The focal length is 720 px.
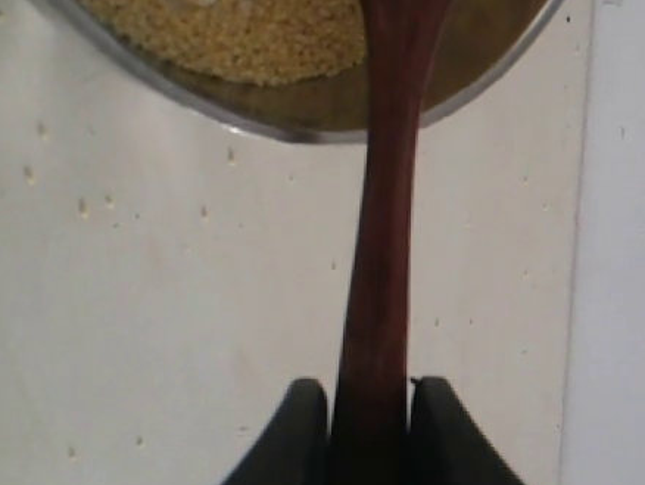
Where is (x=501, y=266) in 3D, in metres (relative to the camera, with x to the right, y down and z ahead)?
(0.072, 0.009, 0.288)

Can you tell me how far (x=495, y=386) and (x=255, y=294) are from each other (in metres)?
0.15

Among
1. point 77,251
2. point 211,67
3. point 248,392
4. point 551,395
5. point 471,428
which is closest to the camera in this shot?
point 471,428

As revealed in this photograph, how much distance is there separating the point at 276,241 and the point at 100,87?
67mm

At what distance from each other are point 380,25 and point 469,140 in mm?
149

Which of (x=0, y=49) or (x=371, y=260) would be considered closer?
(x=371, y=260)

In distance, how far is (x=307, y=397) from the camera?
0.351ft

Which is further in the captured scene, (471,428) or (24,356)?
(24,356)

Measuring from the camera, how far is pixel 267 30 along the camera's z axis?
0.464 feet

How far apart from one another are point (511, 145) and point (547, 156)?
0.080 feet

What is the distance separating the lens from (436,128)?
0.787 ft

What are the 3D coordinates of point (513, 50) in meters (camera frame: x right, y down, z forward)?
(0.040, -0.040, 0.150)

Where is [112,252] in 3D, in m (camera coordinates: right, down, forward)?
(-0.051, 0.003, 0.183)

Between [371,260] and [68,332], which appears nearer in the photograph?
[371,260]

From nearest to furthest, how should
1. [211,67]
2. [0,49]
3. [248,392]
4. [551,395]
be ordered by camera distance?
[211,67] → [0,49] → [248,392] → [551,395]

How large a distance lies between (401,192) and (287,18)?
0.06m

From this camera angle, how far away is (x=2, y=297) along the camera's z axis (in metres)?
0.17

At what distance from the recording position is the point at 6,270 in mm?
169

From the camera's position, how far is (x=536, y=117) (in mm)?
270

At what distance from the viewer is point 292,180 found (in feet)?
0.69

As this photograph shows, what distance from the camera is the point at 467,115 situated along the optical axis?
9.72 inches

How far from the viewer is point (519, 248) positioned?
291mm

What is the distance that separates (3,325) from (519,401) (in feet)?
0.77
